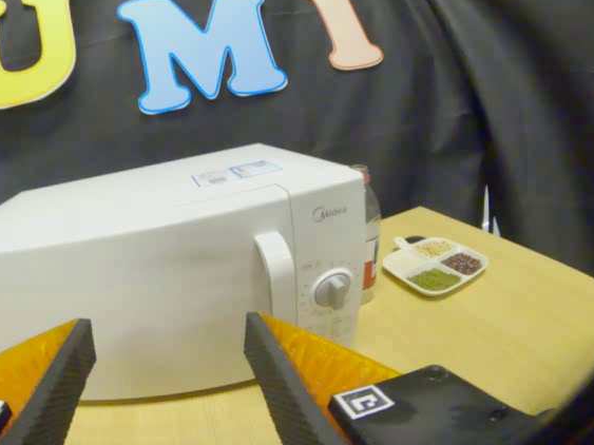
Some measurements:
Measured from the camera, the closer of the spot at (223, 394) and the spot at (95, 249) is the spot at (95, 249).
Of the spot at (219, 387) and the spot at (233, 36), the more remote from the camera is the spot at (233, 36).
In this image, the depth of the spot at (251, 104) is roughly 76.2 cm.
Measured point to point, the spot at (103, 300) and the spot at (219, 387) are 20.6 cm apart.
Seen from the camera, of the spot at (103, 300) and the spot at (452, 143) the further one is the spot at (452, 143).
